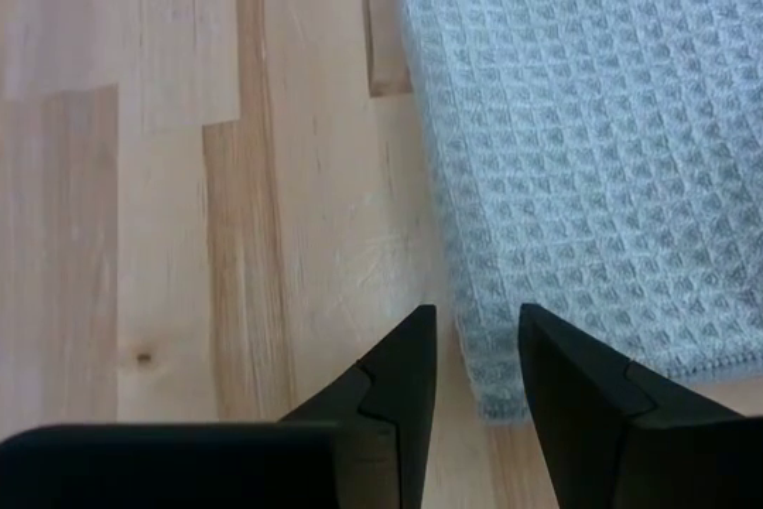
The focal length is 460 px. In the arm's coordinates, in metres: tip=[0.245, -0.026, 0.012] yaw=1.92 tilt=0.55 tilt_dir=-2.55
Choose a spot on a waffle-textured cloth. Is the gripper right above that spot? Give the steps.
Waffle-textured cloth: at (660, 133)
Spot straight below the gripper: (489, 329)
Offset right in the picture ≈ 0.049 m
Offset up in the picture ≈ 0.056 m
Picture right, in the arm's axes = (cos(yaw), sin(yaw)) = (cos(1.92), sin(1.92)) = (-0.342, 0.940)
Picture up, in the arm's axes = (-sin(yaw), cos(yaw)) = (-0.940, -0.342)
Move = offset right * picture right + offset up * picture up = 0.049 * (-0.342, 0.940) + 0.056 * (-0.940, -0.342) = (-0.069, 0.027) m
Goal = tip + move = (0.245, -0.026) + (-0.069, 0.027) = (0.176, 0.001) m
Distance to move = sqrt((-0.069)^2 + 0.027^2) = 0.074 m
Lined up (within 0.02 m)? 0.074 >= 0.02, so no
